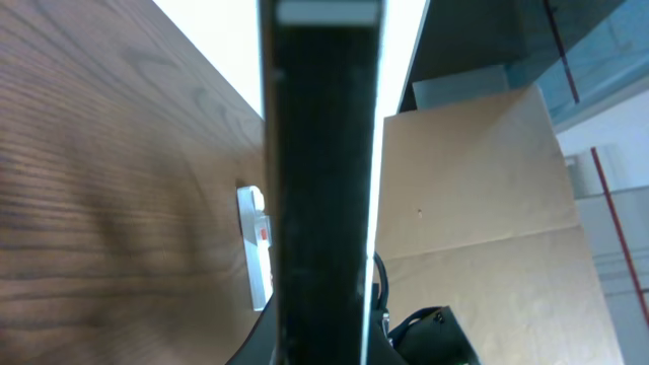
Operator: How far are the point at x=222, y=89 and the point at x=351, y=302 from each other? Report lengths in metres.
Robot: 0.599
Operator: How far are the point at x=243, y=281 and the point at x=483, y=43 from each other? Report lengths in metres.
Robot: 2.266
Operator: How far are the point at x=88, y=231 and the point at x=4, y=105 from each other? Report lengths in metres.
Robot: 0.095
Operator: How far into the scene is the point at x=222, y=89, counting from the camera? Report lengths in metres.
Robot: 0.589
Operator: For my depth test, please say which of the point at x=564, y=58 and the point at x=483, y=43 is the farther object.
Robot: point at x=564, y=58
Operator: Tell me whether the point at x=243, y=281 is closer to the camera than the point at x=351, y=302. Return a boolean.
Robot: False
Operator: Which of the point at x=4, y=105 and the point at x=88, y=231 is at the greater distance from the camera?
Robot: point at x=88, y=231
